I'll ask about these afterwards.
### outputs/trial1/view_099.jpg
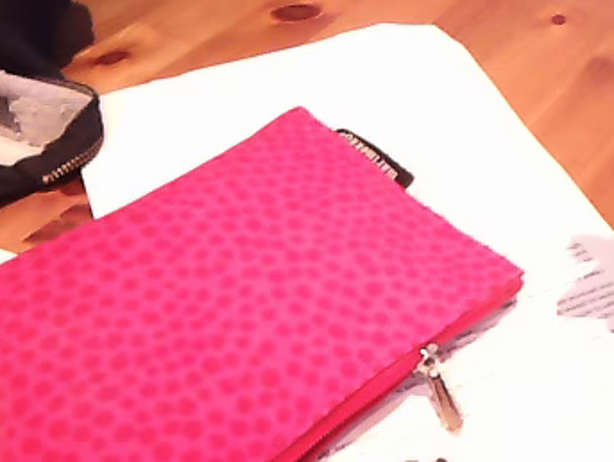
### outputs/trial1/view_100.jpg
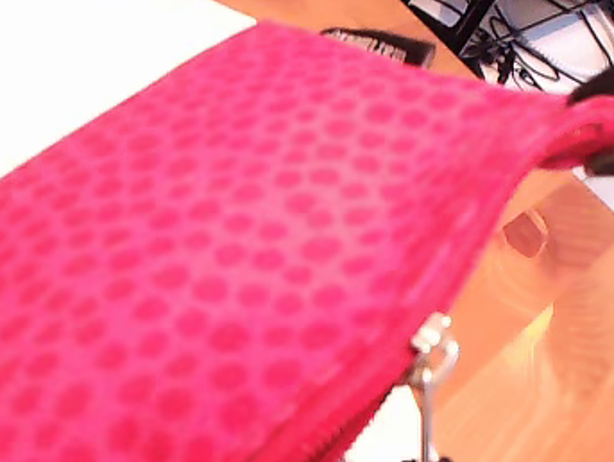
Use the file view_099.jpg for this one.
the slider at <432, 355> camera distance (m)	0.29
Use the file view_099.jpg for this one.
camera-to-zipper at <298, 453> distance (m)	0.26
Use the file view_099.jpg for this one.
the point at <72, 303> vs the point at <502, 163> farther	point at <502, 163>
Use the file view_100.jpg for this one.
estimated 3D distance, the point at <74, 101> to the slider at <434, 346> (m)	0.26
